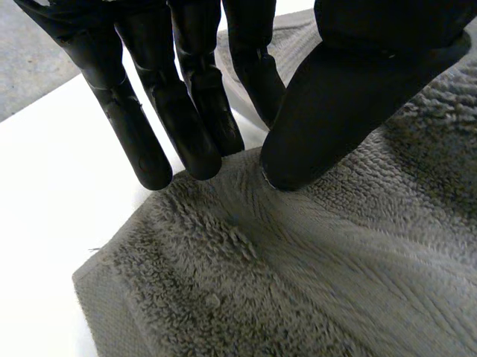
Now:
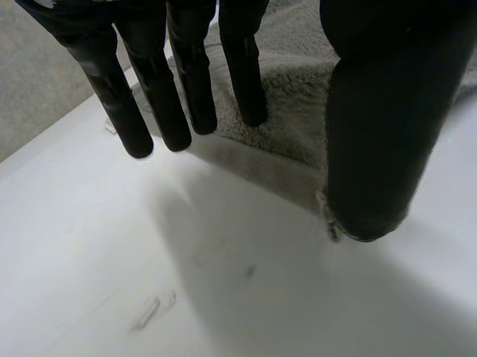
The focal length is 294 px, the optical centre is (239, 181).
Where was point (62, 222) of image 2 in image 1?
out of view
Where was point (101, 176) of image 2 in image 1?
out of view
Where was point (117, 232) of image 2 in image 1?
out of view
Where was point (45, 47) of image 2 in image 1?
out of view
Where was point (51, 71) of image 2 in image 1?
out of view
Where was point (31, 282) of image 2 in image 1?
out of view
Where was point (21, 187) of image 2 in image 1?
out of view
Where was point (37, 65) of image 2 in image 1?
out of view
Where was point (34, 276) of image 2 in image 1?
out of view
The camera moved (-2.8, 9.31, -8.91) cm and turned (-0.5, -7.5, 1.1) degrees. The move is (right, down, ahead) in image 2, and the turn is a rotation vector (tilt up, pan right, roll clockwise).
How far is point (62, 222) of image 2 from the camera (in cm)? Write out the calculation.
Match in image 1: out of view, so can't triangulate
Estimated depth ≈ 24.0 cm
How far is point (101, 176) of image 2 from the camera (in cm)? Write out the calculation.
Match in image 1: out of view, so can't triangulate
Estimated depth ≈ 26.5 cm
